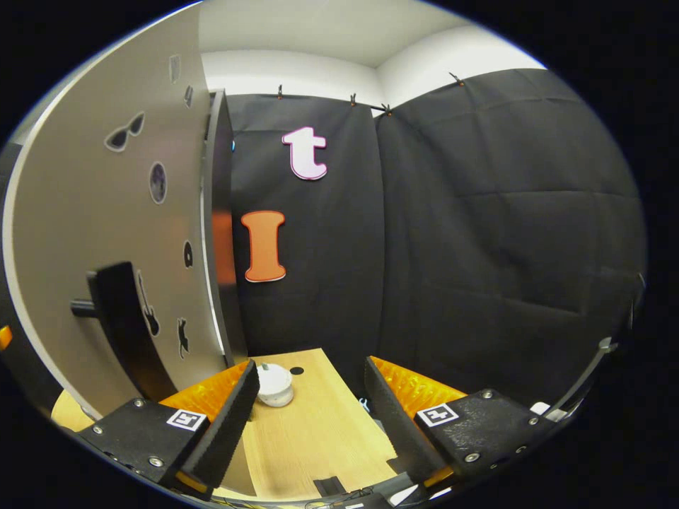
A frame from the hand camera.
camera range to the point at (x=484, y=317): 23.7 cm
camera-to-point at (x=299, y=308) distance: 34.3 cm
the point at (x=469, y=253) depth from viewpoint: 26.0 cm
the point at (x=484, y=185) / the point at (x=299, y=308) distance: 33.6 cm
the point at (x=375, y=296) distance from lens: 39.1 cm
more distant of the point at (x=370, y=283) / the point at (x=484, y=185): the point at (x=370, y=283)
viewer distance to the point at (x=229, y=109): 25.8 cm
